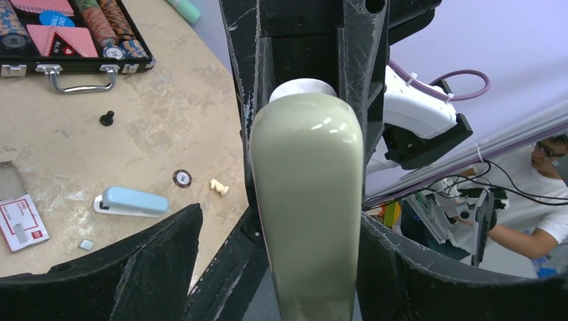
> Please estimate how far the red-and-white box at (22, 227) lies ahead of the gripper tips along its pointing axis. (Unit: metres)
0.104 m.
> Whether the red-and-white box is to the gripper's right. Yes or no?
No.
